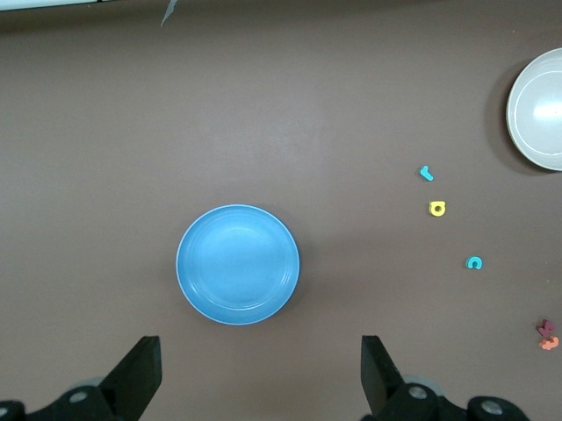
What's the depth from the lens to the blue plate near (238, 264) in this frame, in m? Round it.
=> About 0.57 m
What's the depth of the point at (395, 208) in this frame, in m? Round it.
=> About 0.58 m
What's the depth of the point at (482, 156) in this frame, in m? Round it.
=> About 0.57 m
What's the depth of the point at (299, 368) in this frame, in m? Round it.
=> About 0.59 m
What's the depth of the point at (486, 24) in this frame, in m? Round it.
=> About 0.56 m
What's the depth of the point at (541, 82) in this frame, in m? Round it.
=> About 0.56 m
